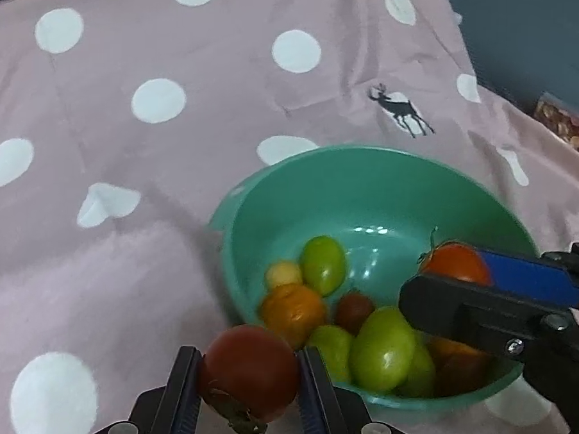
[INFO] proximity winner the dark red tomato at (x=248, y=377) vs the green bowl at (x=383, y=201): the dark red tomato
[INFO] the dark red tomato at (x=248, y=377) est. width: 28 mm
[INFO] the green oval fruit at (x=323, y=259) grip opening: 33 mm
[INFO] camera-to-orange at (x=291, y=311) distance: 234 mm
